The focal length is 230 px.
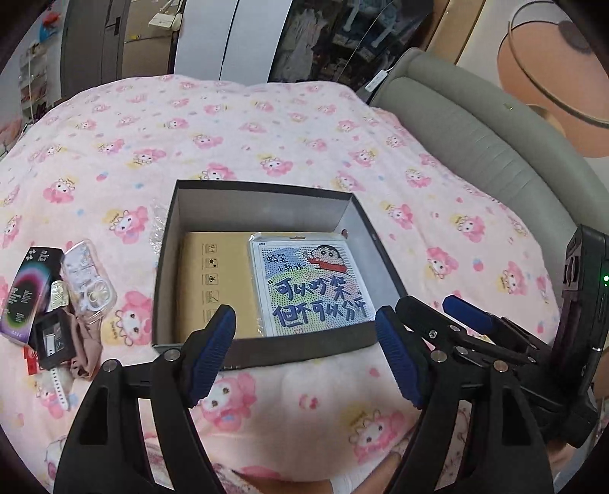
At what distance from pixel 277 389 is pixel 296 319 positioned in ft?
0.316

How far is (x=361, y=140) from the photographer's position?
0.734 meters

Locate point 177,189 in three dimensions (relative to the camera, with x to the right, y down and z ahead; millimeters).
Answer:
(-184, -86, 299)

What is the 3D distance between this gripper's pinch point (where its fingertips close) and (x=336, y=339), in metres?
0.139

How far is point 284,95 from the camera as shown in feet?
3.001

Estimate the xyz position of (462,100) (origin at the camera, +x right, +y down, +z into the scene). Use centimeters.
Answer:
(75.0, -69.5, 74.4)

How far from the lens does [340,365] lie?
29.3cm

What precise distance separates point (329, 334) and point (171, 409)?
0.647 ft

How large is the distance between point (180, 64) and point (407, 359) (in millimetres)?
2068

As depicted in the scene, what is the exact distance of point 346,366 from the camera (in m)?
0.291

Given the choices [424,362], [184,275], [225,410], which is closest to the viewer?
[424,362]

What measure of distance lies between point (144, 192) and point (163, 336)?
327 millimetres

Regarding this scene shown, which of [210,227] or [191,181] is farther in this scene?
[210,227]

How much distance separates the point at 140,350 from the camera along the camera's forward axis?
0.225m

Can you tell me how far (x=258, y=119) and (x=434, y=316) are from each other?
2.589 ft

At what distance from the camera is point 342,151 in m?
0.692

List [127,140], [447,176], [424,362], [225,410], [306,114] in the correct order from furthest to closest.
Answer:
[306,114], [447,176], [127,140], [225,410], [424,362]

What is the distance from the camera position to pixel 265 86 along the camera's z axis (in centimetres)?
93.3

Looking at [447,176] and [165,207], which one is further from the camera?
[447,176]

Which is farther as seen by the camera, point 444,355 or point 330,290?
point 330,290

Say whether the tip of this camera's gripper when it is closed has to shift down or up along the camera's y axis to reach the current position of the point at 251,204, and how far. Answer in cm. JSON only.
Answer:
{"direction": "up", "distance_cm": 10.5}

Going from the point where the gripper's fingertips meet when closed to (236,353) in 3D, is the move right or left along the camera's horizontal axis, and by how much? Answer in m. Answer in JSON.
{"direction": "left", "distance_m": 0.066}

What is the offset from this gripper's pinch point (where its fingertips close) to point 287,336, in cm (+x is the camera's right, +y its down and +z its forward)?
(-1.4, 4.7, 7.3)

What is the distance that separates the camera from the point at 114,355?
0.205m

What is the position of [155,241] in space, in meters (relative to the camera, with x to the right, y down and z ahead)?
(-0.244, -0.011, 0.332)

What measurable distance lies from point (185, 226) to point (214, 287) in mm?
125

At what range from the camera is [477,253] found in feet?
1.438
